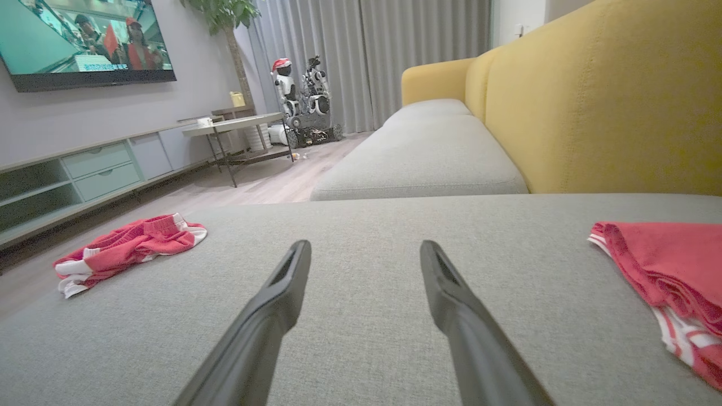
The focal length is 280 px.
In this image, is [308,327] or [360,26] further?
[360,26]

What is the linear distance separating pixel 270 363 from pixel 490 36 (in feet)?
12.526

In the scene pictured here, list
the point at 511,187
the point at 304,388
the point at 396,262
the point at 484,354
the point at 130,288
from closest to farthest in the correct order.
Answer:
the point at 484,354, the point at 304,388, the point at 396,262, the point at 130,288, the point at 511,187

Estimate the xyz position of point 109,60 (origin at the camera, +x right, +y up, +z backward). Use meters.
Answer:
(-1.880, 1.235, -1.975)

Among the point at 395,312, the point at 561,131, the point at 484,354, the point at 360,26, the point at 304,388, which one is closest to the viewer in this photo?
the point at 484,354

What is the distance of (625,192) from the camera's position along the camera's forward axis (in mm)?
509

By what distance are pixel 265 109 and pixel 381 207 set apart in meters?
4.070

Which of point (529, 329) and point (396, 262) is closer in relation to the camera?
point (529, 329)

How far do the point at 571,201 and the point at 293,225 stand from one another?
0.424m

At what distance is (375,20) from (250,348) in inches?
156.95

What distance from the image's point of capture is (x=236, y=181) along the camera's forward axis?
2.298m

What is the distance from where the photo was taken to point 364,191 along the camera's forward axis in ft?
2.325

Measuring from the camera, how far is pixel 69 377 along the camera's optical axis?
0.828ft

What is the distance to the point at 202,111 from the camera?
2885 millimetres

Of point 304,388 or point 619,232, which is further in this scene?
point 619,232

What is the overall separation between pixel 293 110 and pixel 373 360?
12.511 ft

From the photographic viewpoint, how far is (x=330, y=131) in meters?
3.387

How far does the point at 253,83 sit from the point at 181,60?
1084 mm

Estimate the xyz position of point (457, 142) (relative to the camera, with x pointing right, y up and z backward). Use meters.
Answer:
(0.304, 0.264, -0.881)

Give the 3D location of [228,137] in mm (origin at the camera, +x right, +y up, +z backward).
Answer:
(-1426, 942, -2949)

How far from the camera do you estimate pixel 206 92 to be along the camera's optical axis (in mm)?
2953

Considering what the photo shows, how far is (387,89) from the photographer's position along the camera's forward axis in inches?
138.80

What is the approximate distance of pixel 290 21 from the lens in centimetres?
343.9
